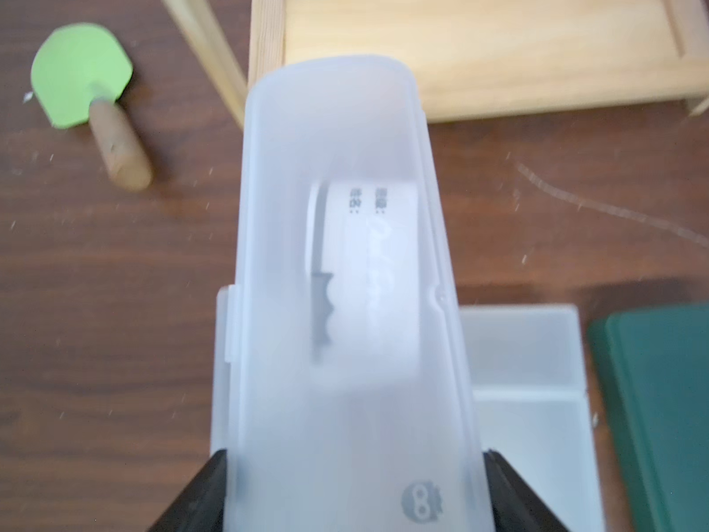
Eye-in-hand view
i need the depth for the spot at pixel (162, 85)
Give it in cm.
25.6 centimeters
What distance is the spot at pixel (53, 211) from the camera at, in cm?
23.4 centimeters
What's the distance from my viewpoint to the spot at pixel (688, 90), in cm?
19.1 centimeters
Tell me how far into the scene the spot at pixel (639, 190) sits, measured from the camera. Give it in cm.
19.6 centimeters
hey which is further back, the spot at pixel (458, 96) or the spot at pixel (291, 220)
The spot at pixel (458, 96)
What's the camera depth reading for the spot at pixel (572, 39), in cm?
20.6 centimeters
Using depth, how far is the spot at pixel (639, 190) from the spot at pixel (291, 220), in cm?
23.2 centimeters
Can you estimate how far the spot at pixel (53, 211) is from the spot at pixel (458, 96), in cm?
30.3 centimeters
